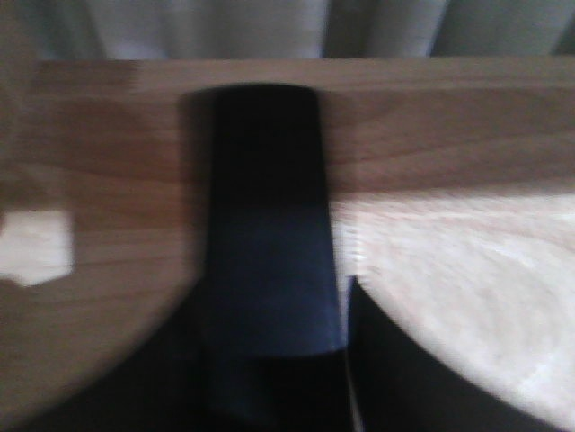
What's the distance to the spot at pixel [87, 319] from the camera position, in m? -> About 0.167 m
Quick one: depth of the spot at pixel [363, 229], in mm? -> About 192 mm
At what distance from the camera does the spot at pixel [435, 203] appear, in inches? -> About 7.9 in
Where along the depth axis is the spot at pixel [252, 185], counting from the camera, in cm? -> About 11.8 cm
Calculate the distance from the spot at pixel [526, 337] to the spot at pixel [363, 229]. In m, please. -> About 0.073 m
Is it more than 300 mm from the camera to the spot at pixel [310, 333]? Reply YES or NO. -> NO
